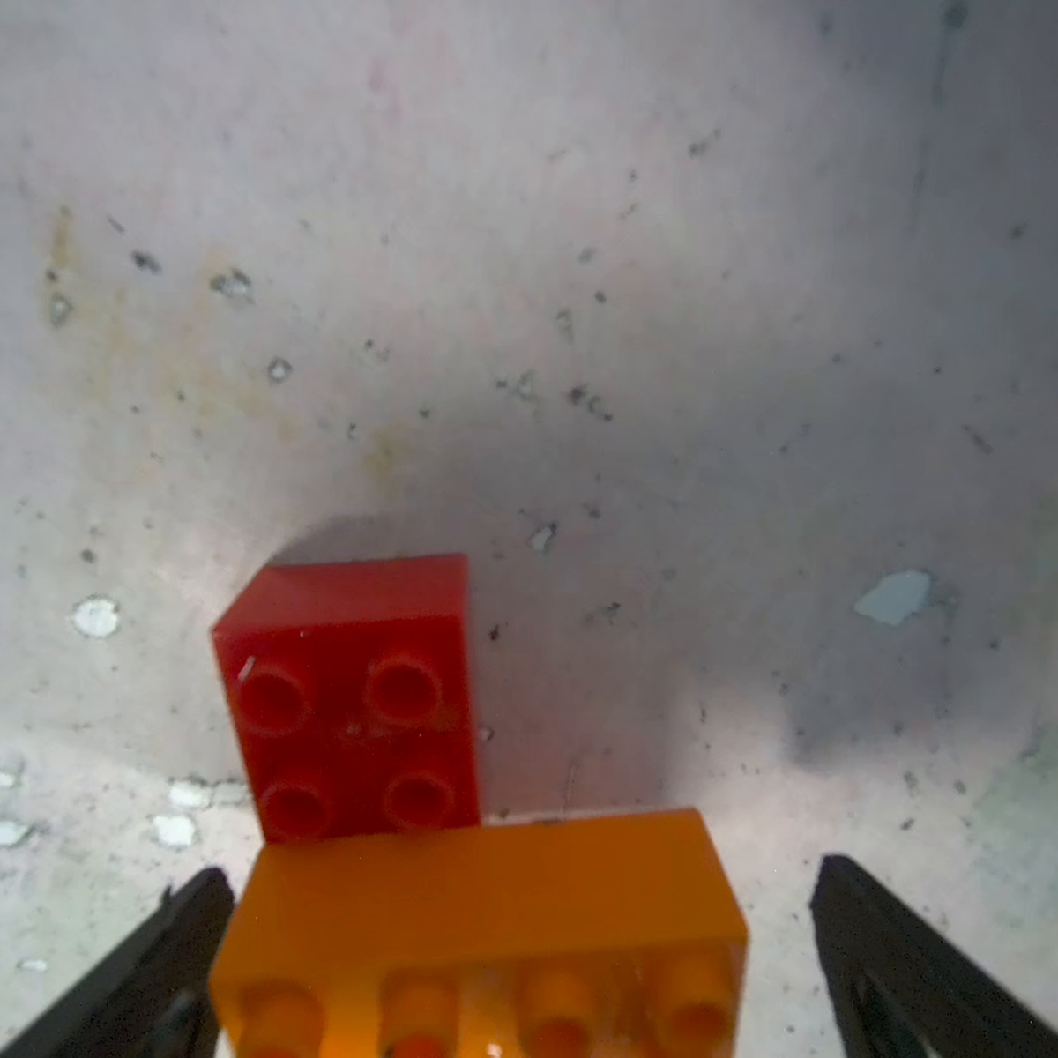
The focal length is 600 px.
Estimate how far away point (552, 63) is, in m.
0.073
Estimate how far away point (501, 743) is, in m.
0.105
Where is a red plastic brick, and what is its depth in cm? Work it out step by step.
Position in the image: (339, 644)
Edge pixels: (231, 707), (469, 692)
Size in pixels = sqrt((469 - 231)^2 + (707 - 692)^2) = 238 px
Real size ≈ 2.9 cm
Depth = focal length * real size / size in pixels = 600 * 2.9 / 238 = 7.3 cm
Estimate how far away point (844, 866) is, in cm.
8.8
